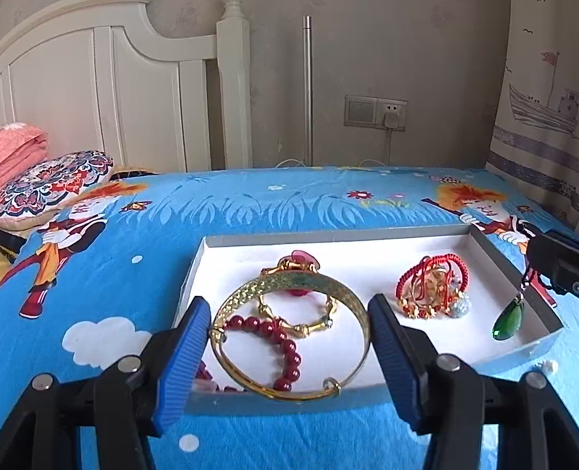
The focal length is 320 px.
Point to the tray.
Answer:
[490, 286]

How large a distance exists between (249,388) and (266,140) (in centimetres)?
84.6

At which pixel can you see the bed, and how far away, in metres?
(136,286), 0.280 metres

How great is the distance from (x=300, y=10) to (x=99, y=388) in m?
0.894

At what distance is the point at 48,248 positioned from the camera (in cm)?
32.8

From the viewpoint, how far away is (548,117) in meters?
0.449

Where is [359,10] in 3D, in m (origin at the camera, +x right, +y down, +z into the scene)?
(0.186, -0.588, 0.669)

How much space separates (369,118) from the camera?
816 mm

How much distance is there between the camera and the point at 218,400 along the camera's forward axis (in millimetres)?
160

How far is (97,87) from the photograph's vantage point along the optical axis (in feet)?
2.665

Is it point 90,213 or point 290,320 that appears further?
point 90,213

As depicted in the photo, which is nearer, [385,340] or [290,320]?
[385,340]

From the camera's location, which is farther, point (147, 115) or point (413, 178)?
point (147, 115)

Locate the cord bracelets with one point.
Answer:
(433, 286)

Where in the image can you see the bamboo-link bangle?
(299, 322)

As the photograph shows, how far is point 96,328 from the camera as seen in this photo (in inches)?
9.03

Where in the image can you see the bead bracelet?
(275, 343)

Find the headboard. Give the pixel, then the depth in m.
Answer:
(110,90), 0.816 m

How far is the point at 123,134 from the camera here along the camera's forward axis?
0.886 meters

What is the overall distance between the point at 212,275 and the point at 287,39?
0.721 meters

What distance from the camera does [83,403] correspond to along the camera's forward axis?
0.207ft

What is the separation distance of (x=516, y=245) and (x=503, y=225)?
0.177ft

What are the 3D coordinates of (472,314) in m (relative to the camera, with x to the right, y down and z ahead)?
(0.159, 0.070, 0.239)
